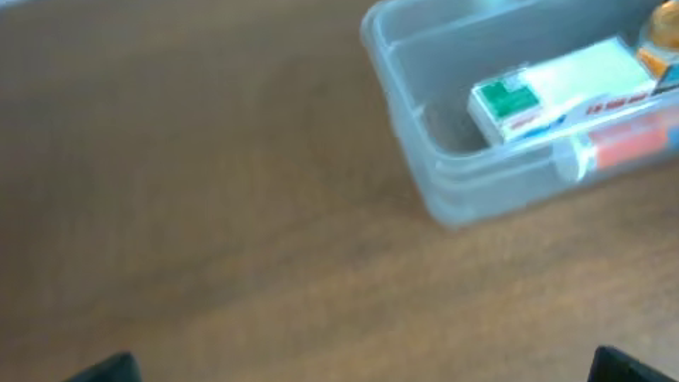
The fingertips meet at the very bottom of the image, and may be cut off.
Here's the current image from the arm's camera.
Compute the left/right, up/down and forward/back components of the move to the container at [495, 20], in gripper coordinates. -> Right: 8.9 cm, up: 5.2 cm, forward: 27.5 cm.
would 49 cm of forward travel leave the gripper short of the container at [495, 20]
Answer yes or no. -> No.
